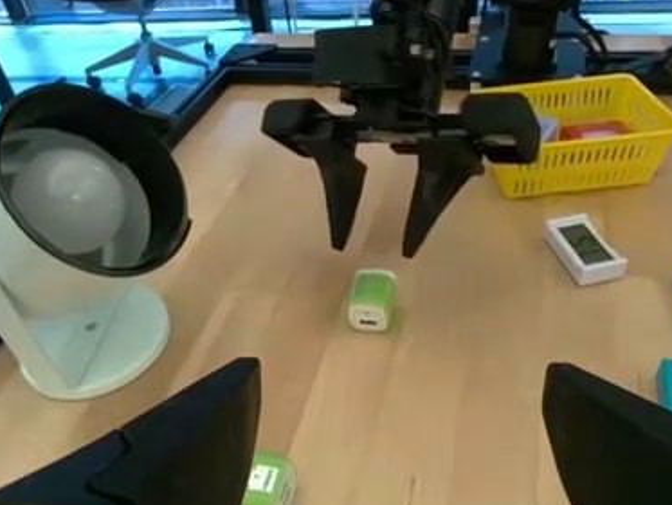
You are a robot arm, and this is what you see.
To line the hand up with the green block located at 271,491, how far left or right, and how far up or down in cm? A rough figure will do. You point straight at the green block located at 271,491 after moving 5 cm to the left and 14 cm down.
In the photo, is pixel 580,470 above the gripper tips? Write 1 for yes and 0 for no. 0.
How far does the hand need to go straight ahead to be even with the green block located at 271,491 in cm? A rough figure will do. The forward distance from the fingertips along the approach axis to the green block located at 271,491 is 14 cm.
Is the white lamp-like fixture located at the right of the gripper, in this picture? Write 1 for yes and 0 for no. 0
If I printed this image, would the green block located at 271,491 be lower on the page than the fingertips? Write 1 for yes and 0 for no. 1.
